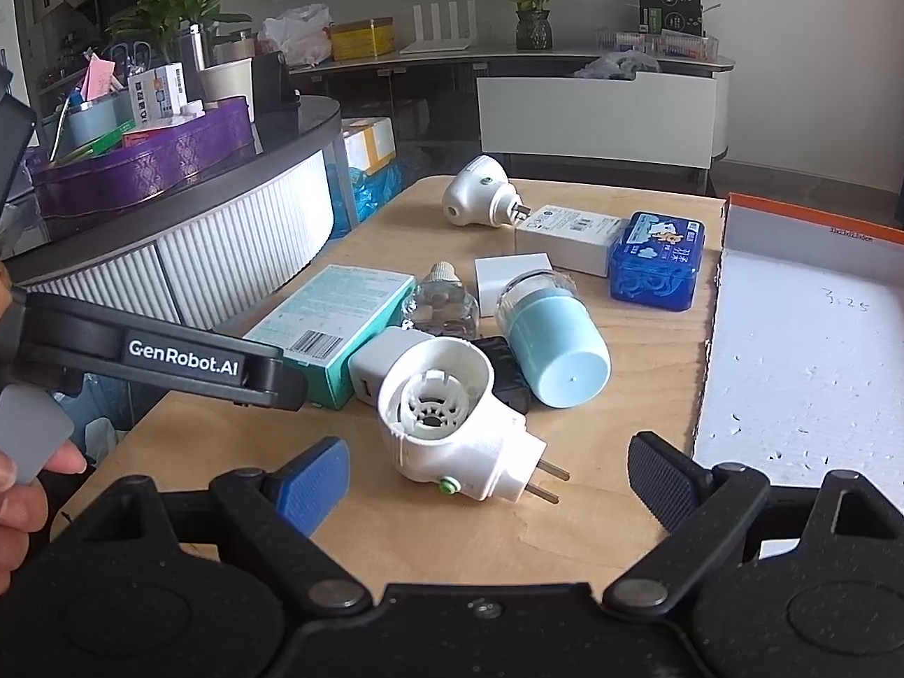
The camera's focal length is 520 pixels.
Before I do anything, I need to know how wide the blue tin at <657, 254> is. 0.059 m
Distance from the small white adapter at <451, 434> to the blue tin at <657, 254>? 0.205 m
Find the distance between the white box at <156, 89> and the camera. 0.567 m
